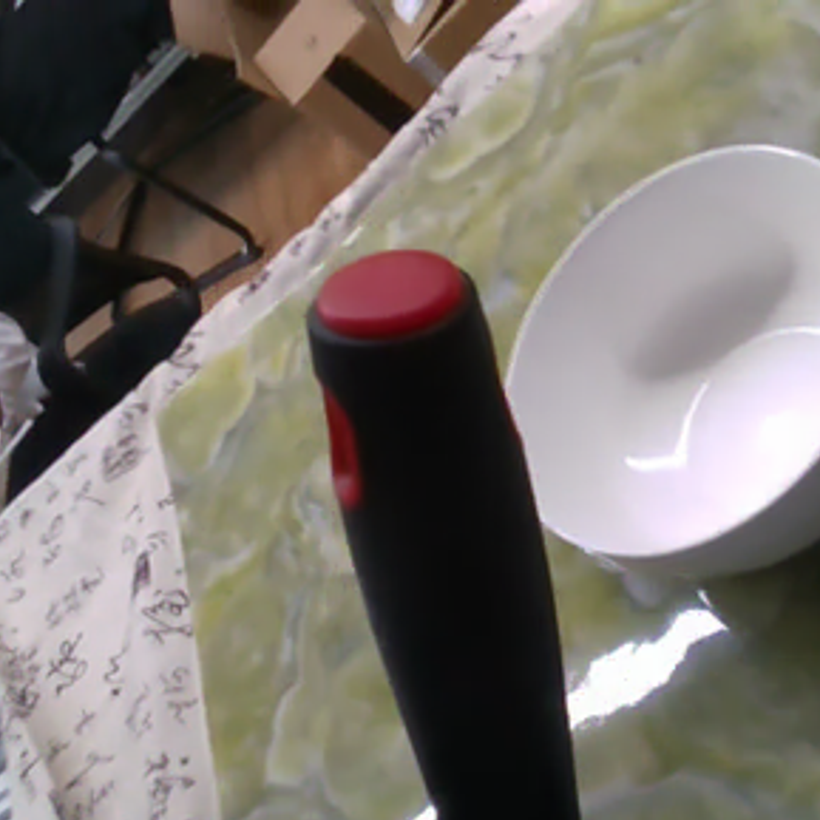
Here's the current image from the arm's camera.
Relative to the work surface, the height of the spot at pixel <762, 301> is 1.5 cm.
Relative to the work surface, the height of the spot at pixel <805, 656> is 0.0 cm.
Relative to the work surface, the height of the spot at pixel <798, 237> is 3.7 cm.
